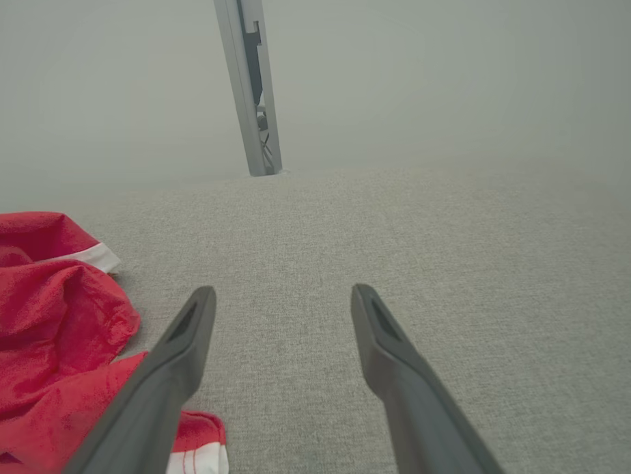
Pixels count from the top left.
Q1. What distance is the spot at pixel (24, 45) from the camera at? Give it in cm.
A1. Roughly 53.0 cm.

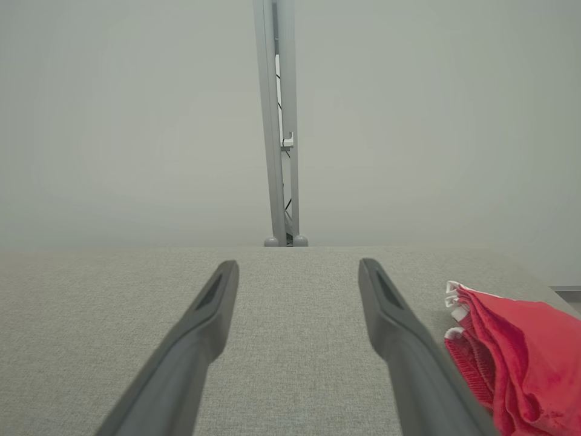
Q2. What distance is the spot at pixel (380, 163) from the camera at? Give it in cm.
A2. Roughly 69.7 cm.

